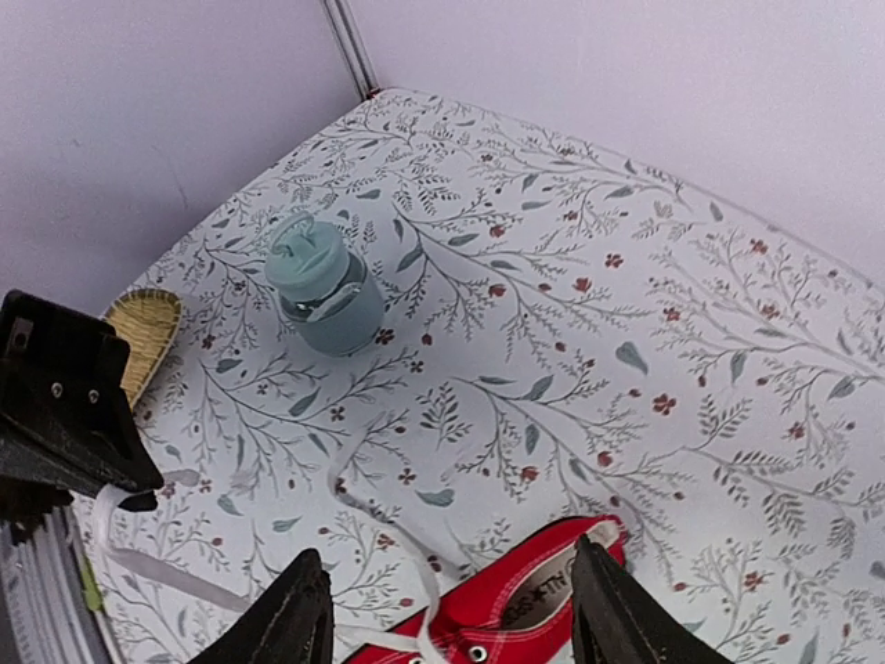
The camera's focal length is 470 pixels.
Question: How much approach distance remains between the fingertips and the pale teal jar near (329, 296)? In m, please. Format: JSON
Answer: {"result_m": 0.267}

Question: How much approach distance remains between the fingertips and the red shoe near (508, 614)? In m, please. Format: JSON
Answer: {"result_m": 0.072}

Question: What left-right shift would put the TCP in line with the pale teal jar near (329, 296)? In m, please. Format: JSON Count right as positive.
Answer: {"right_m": -0.088}

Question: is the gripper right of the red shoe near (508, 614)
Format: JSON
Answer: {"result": false}

